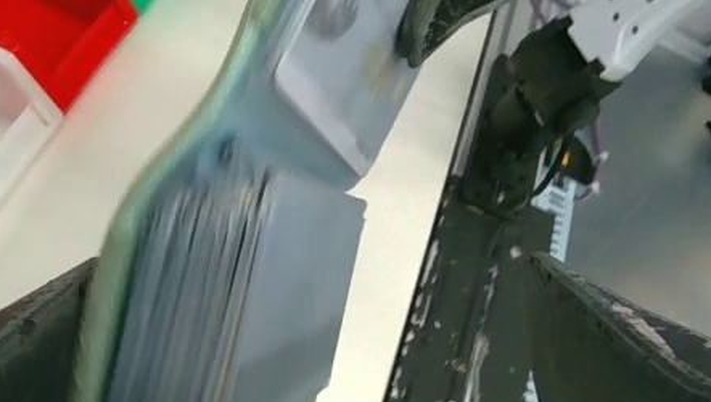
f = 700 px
Question: Is the spot at 198,333 in front of the spot at 21,391, as seen from the camera?
Answer: no

Question: How far does the camera sit from the spot at 12,357? (in cm) Just the number.
Answer: 9.5

Question: So how far away from us is the spot at 145,2 in this picture? (in cm) Just the number.
Answer: 61.2

Question: the depth at the spot at 84,174? (in cm) Just the number.
Answer: 54.7

Question: Find the distance between the spot at 552,29 and the camera. (in cm) Just the number.
Answer: 59.4

Question: Report the depth value at the spot at 163,176. (in cm) Just the number.
Answer: 11.7

